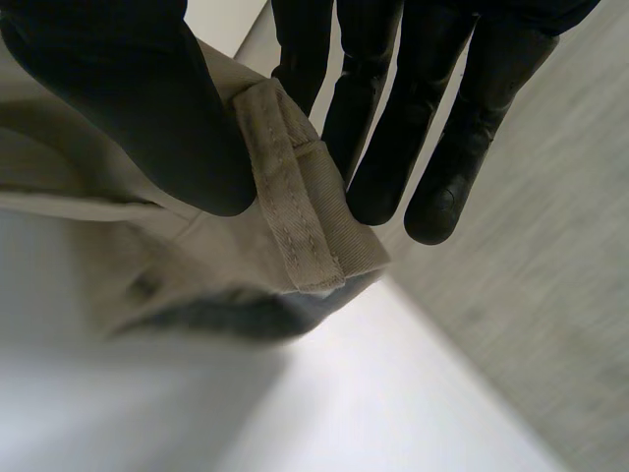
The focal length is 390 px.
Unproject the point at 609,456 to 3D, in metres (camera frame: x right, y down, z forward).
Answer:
(0.435, 0.326, 0.560)

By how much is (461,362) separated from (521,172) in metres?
0.295

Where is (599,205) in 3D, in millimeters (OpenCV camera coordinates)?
(411, -40, 547)

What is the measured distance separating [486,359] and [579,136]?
35.8cm

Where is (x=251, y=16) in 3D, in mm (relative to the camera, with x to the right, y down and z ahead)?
(-138, -499, 886)

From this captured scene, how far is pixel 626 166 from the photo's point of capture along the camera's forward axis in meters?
0.532

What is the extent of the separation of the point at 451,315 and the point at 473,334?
4.4 centimetres

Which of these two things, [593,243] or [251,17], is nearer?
[593,243]

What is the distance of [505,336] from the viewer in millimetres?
600

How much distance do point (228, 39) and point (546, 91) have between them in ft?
2.199

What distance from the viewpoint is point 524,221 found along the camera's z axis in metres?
0.581

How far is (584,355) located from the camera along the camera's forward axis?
0.566 metres

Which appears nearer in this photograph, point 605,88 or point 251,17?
point 605,88

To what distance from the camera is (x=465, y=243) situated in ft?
2.012

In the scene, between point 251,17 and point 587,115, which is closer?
point 587,115

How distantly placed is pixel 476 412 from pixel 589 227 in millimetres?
313

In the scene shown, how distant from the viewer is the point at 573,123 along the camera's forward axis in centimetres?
54.8

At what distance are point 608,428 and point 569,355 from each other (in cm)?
11.2

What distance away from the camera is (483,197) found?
0.599 meters

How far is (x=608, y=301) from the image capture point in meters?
0.552

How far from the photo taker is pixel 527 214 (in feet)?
1.899
